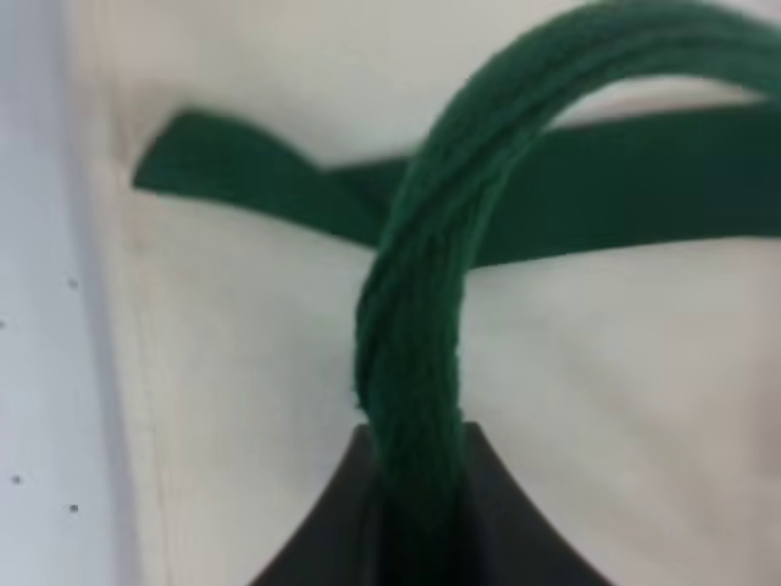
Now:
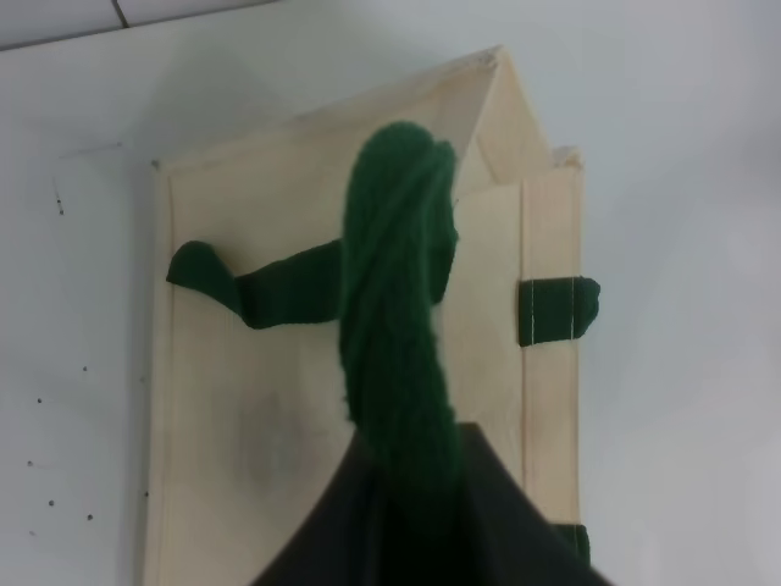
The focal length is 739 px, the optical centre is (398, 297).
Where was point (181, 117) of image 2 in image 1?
out of view
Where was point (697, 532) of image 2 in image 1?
out of view
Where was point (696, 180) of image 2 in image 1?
out of view
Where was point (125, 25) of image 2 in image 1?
out of view
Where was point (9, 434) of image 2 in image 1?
out of view
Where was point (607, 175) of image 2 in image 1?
out of view
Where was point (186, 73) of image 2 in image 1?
out of view
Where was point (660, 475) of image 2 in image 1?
out of view
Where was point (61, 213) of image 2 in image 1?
out of view
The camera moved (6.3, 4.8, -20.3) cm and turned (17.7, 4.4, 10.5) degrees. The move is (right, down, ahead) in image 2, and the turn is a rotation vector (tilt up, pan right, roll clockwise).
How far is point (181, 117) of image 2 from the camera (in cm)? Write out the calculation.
Same point in image 1: out of view, so can't triangulate
Estimated depth ≈ 45.8 cm
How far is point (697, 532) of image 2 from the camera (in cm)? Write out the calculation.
Same point in image 1: out of view, so can't triangulate
Estimated depth ≈ 44.0 cm
